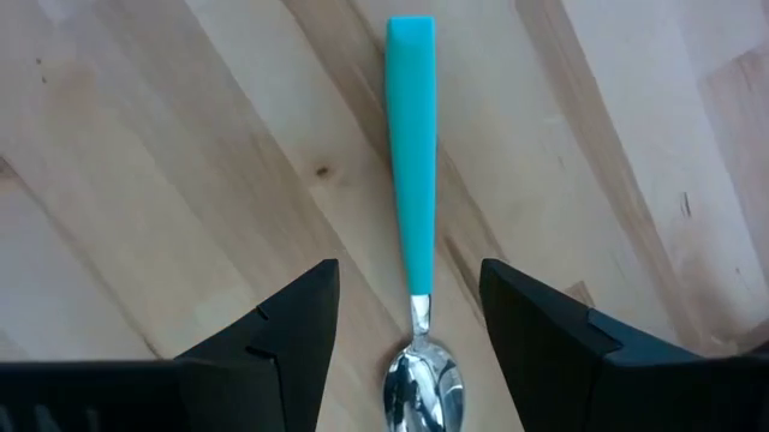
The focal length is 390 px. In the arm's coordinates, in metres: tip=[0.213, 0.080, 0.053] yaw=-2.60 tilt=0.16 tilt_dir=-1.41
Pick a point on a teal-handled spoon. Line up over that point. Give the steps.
Teal-handled spoon: at (411, 228)
Going straight down, the gripper lands at: (401, 232)
Error right in the picture ≈ 0.004 m
Error up in the picture ≈ 0.002 m
Picture right, in the arm's axes = (cos(yaw), sin(yaw)) = (cos(-2.60), sin(-2.60)) = (-0.857, -0.516)
Picture up, in the arm's axes = (-sin(yaw), cos(yaw)) = (0.516, -0.857)
Move = error right × picture right + error up × picture up = 0.004 × (-0.857, -0.516) + 0.002 × (0.516, -0.857) = (-0.002, -0.004) m
Goal = tip + move = (0.213, 0.080) + (-0.002, -0.004) = (0.211, 0.076) m
Distance to move = √((-0.002)² + (-0.004)²) = 0.004 m
Already lined up (within 0.02 m)? 0.004 < 0.02, so yes
